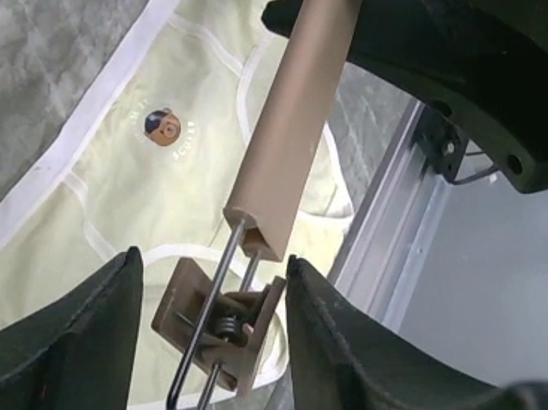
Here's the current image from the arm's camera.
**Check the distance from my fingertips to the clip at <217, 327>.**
1.5cm

